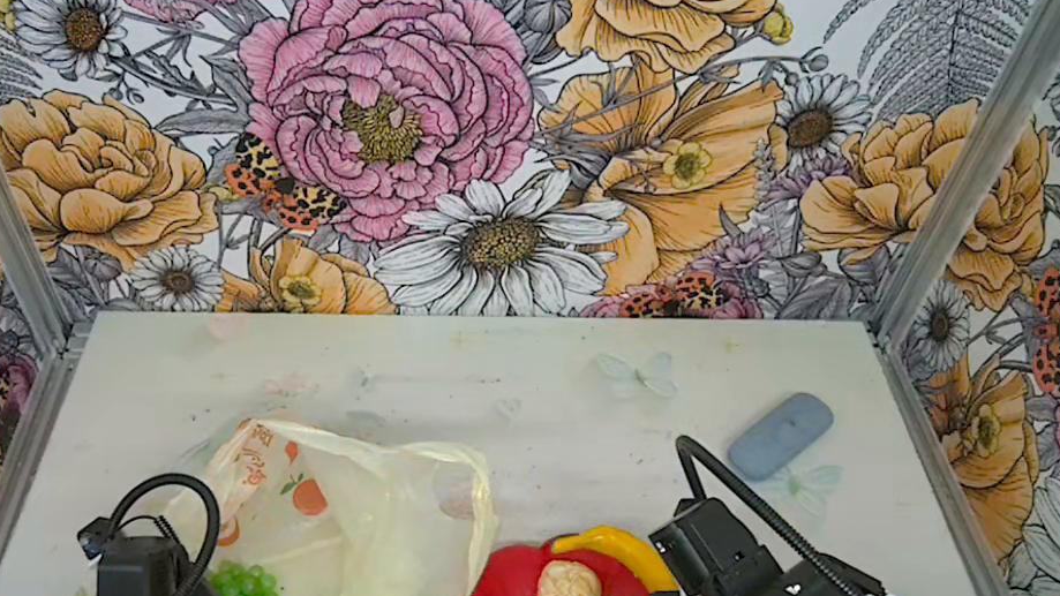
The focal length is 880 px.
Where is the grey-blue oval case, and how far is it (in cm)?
(786, 431), 108.8 cm
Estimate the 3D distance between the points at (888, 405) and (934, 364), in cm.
9.6
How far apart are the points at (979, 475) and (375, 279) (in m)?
0.811
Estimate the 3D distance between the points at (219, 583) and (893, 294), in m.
0.987
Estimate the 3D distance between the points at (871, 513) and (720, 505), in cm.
49.1
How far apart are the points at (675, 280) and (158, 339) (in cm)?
73.3
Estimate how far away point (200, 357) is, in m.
1.219
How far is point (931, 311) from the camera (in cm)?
119.2
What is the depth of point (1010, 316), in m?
1.027
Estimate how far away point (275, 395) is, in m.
1.167
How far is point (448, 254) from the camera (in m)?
1.186
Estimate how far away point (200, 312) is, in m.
1.273
